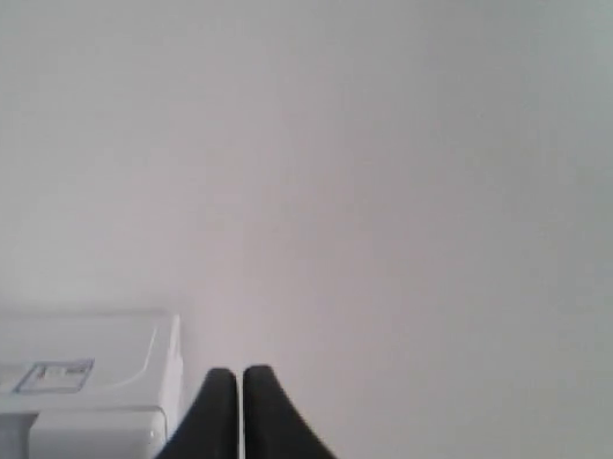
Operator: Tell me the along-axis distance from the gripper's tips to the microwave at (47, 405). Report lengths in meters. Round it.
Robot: 0.22 meters
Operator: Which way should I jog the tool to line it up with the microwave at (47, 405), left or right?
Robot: Left
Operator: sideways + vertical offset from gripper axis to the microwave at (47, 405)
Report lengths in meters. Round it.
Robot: Left by 0.12 meters; down by 0.16 meters
